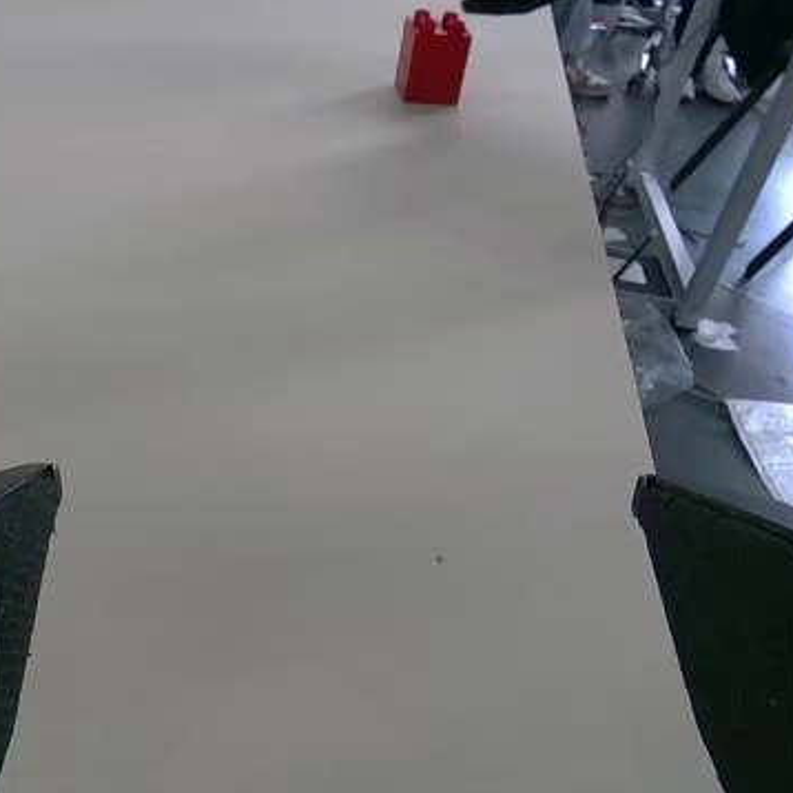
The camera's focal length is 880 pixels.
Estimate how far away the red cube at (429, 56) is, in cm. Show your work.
Actual size ≈ 3.5 cm
Endpoints: (398, 51), (466, 62)
Size in pixels = √((466 - 398)² + (62 - 51)²) = 69 px
Depth = focal length · actual size / size in pixels = 880 · 3.5 / 69 = 44.6 cm
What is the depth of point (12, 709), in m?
0.086
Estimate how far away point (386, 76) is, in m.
0.479
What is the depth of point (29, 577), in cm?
9.3
